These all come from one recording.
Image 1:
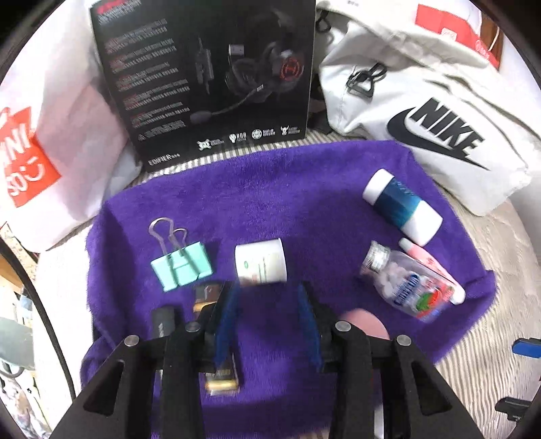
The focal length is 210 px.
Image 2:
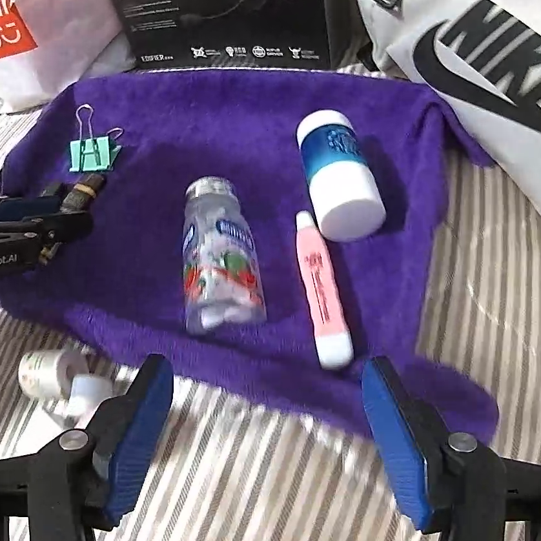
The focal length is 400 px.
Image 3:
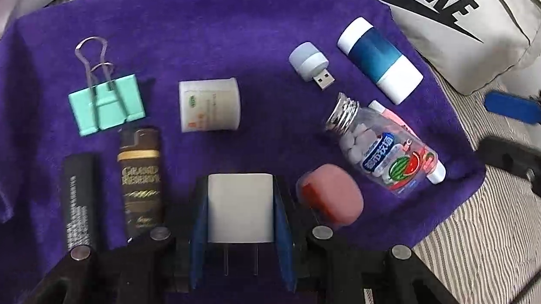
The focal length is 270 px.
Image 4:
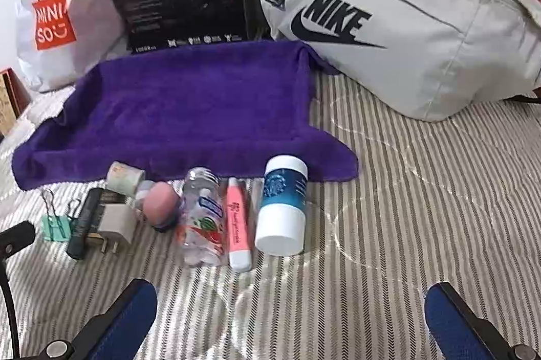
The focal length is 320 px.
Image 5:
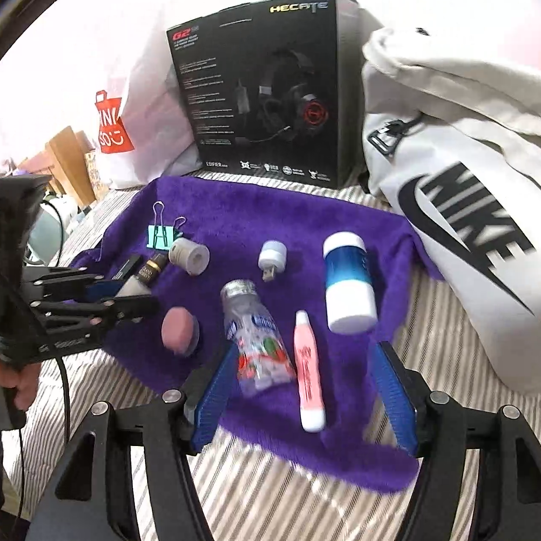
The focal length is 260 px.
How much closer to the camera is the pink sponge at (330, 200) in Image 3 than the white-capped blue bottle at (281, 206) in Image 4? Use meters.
0.114 m
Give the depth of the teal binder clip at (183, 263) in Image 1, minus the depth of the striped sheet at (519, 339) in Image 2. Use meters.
-0.028 m
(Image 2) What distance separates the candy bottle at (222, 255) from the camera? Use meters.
0.184 m
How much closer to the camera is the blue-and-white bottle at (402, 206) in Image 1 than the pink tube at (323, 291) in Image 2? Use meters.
0.040 m
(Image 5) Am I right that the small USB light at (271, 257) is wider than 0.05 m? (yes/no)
no
